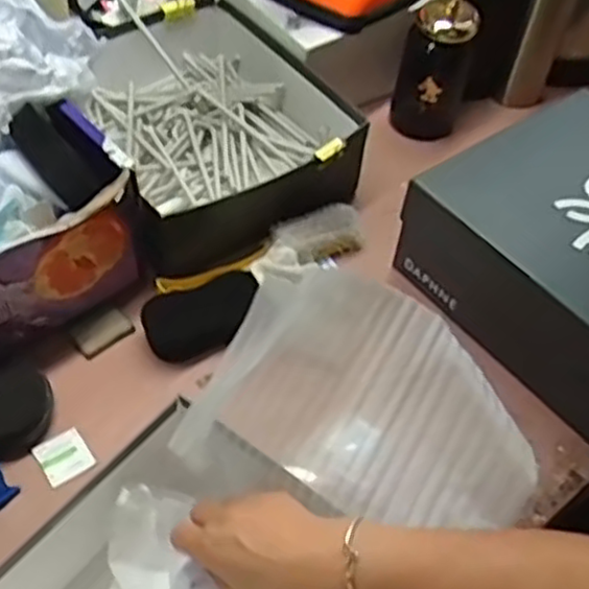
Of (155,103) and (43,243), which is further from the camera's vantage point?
(155,103)

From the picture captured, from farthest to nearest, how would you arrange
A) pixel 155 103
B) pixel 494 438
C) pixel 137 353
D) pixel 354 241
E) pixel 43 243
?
pixel 155 103 > pixel 354 241 > pixel 137 353 > pixel 43 243 > pixel 494 438

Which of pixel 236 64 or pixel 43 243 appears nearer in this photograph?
pixel 43 243

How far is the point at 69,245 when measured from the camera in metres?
0.661

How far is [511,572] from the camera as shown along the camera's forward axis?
0.419m

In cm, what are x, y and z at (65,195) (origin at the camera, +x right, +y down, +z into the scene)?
(-20.8, -8.8, 67.3)

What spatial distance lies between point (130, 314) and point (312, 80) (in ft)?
1.096

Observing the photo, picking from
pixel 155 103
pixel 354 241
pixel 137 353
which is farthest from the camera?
pixel 155 103

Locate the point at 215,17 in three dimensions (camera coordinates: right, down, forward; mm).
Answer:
(-99, -329, 946)

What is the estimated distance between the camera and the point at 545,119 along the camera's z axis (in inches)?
28.06

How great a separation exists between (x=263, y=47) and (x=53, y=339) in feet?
1.409

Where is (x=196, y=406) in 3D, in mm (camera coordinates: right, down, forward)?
(-75, 87, 560)

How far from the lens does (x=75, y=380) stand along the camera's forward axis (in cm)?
70.2

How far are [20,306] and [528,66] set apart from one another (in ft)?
2.169

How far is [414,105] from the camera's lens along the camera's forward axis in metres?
0.937

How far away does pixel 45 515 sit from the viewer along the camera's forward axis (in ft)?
1.986

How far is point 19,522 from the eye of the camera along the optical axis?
602 mm

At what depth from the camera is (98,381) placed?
27.70 inches

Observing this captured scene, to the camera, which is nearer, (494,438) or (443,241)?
(494,438)

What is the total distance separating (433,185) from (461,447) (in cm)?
27.9

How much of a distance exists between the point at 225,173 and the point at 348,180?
141 millimetres

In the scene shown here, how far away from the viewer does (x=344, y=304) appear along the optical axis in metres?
0.531

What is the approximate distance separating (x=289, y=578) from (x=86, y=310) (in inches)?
15.20
